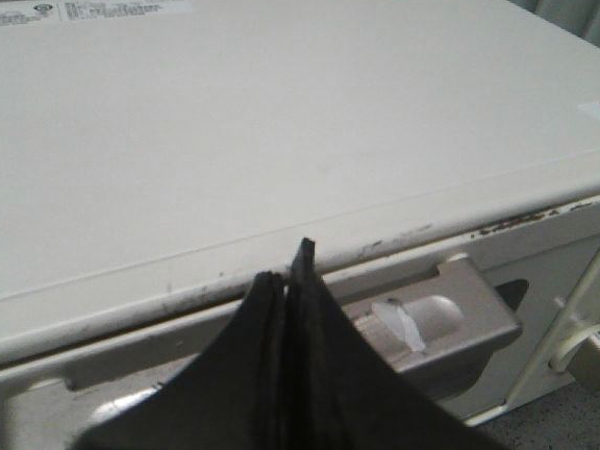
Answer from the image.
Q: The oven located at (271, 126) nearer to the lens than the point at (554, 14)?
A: yes
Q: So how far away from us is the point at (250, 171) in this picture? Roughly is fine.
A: 16 centimeters
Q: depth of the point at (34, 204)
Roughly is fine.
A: 14 centimeters
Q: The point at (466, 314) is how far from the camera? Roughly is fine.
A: 14 centimeters
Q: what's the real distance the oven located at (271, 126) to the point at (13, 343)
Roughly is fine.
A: 11 centimeters
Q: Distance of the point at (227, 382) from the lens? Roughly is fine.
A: 7 centimeters
